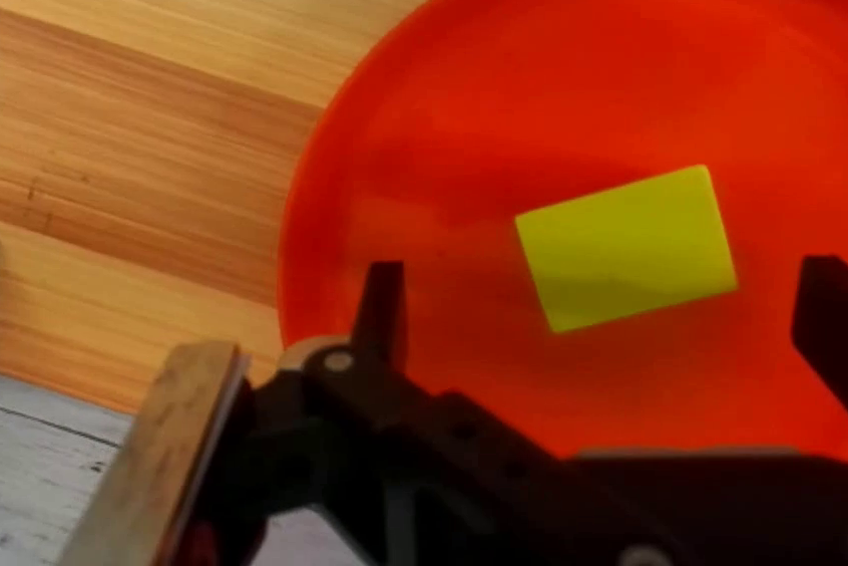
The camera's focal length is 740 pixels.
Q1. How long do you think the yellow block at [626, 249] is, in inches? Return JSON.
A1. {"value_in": 2.0}

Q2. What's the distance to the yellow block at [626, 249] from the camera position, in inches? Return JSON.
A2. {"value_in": 7.3}

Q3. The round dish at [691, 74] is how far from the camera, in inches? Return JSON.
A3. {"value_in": 7.4}

